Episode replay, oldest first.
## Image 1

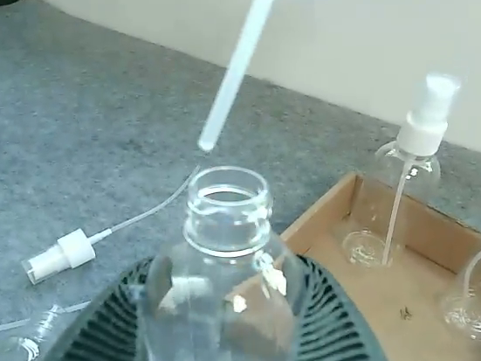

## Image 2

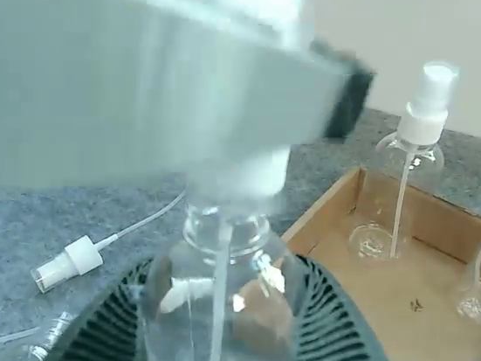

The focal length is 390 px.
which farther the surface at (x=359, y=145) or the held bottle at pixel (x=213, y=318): the surface at (x=359, y=145)
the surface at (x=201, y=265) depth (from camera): 0.093 meters
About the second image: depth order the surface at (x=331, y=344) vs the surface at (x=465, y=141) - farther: the surface at (x=465, y=141)
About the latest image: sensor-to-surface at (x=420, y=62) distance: 0.402 meters
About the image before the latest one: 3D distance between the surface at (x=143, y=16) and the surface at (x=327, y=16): 0.267 meters
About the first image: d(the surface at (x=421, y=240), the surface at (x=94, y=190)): 0.259 meters
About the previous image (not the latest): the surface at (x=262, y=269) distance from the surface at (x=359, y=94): 0.397 meters
